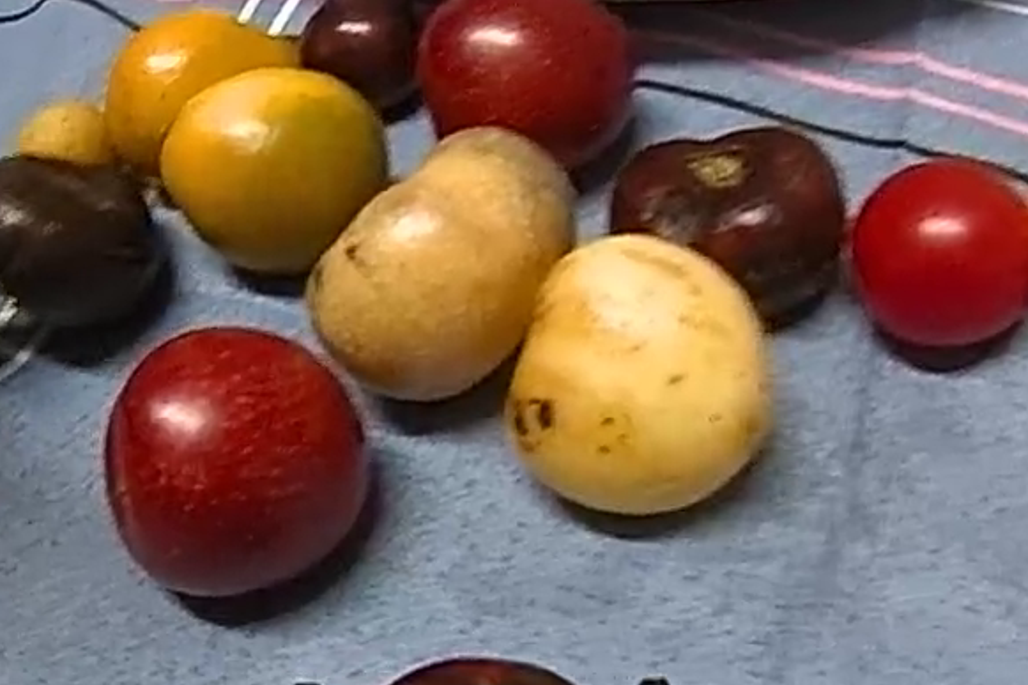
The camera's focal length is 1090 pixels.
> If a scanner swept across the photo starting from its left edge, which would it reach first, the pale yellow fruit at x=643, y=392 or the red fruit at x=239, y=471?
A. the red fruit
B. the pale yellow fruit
A
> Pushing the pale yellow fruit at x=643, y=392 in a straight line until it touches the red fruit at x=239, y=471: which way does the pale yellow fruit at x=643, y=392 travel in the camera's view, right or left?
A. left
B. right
A
